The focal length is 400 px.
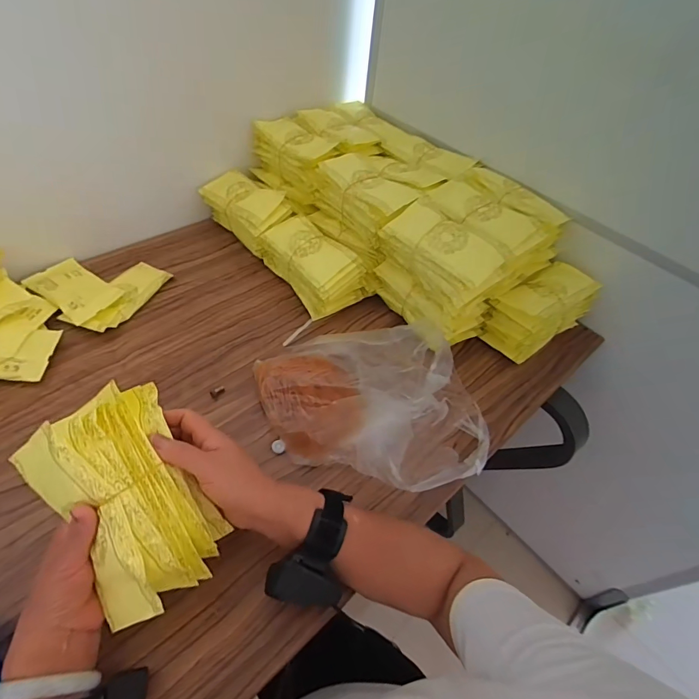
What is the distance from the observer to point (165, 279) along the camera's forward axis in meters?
0.694

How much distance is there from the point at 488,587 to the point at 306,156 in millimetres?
693

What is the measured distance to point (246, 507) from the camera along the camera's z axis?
369 millimetres

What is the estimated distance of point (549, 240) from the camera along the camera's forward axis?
2.138ft

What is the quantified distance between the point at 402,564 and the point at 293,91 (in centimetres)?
89.5

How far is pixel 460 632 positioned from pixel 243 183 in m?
0.752

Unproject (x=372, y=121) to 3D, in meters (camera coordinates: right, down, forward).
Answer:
(0.048, -0.470, 0.827)

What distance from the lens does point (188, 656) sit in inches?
14.85

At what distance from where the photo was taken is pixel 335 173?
2.170 ft

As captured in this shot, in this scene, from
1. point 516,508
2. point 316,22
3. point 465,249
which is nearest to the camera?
point 465,249

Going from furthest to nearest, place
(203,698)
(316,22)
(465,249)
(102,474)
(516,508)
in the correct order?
(516,508) → (316,22) → (465,249) → (203,698) → (102,474)

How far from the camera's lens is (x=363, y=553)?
1.262ft

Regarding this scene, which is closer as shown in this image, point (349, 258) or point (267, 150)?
point (349, 258)

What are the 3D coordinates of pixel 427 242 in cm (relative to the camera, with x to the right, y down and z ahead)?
(11.1, -15.3, 57.2)

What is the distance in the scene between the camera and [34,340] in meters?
0.569

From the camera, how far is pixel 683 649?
1097 millimetres

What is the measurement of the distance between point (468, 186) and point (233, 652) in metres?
0.689

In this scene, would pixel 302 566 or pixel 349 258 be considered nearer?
pixel 302 566

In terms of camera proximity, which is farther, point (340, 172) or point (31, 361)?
point (340, 172)

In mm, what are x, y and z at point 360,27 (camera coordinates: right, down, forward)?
(22, -623, 777)

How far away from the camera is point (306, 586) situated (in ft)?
1.213

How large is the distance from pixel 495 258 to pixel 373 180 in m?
0.251

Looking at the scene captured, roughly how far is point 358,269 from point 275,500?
1.283ft
